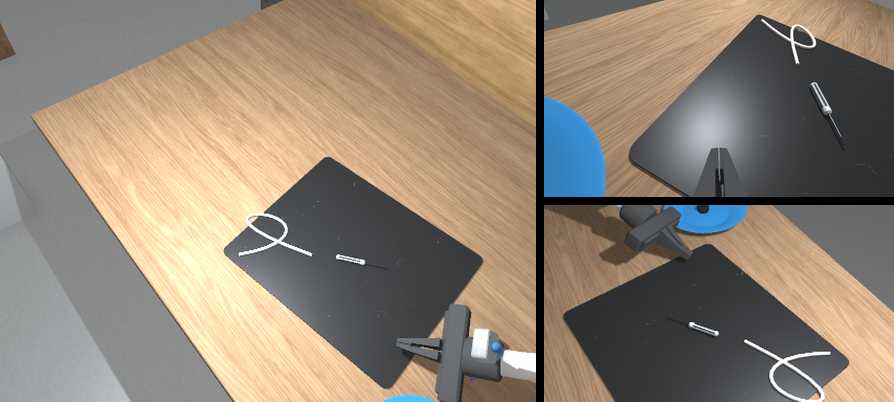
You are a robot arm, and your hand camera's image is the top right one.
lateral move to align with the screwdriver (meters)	0.140 right
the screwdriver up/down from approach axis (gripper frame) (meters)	0.002 up
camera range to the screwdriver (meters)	0.263
